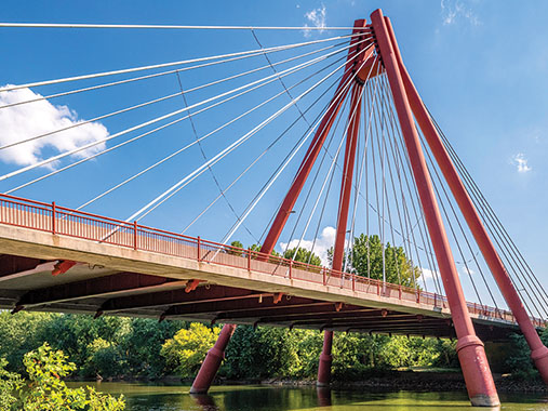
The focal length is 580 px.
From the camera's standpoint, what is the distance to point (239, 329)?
68375mm

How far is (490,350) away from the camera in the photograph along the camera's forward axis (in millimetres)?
52349

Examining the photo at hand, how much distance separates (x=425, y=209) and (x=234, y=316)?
13425 millimetres

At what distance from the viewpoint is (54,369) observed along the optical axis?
1097cm

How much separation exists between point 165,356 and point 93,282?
5140 cm

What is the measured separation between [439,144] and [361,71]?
782 cm

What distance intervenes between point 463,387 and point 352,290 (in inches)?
1020

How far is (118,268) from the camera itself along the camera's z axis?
64.9 ft

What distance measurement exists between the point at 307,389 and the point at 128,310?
28.1 meters

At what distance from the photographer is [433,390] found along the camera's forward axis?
1933 inches

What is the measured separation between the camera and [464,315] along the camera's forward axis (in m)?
30.1

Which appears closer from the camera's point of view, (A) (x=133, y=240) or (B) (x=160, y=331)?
(A) (x=133, y=240)

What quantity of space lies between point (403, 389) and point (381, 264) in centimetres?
2609

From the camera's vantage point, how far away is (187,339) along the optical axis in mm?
67020

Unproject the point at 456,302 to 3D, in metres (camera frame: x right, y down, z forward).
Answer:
(9.51, 5.04, 30.56)

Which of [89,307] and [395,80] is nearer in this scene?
[89,307]

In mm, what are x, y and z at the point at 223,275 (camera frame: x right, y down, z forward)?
(-1972, 2704, 22578)

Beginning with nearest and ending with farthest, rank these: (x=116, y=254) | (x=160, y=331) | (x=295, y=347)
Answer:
(x=116, y=254), (x=295, y=347), (x=160, y=331)

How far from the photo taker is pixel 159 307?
104 ft

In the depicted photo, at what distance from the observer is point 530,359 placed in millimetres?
45136

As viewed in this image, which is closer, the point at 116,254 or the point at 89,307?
the point at 116,254

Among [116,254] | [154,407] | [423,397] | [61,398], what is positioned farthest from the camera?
[423,397]

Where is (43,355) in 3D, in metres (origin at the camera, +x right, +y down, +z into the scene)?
(-4.44, 2.88, 11.16)
